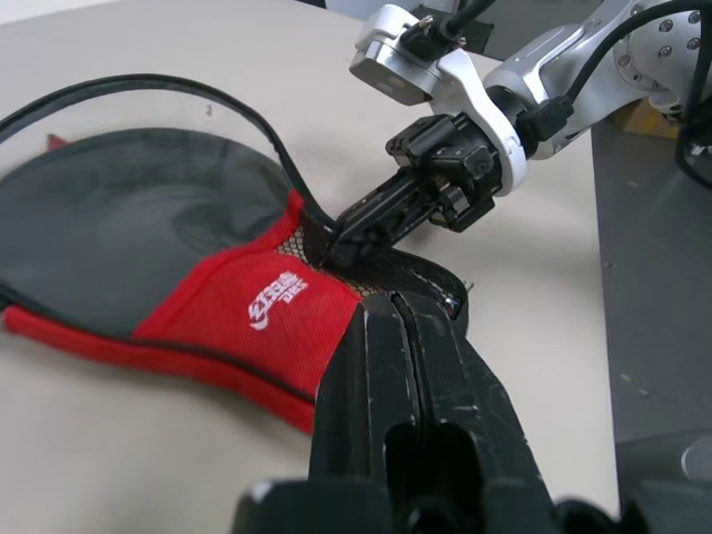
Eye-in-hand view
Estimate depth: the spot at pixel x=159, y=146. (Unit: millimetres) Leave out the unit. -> 281
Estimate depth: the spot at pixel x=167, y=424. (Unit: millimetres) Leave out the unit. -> 184
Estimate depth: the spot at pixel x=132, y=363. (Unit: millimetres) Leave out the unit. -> 191
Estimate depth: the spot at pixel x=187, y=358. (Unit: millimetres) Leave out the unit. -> 182
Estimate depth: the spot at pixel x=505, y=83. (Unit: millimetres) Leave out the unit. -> 228
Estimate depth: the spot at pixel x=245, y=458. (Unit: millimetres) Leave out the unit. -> 177
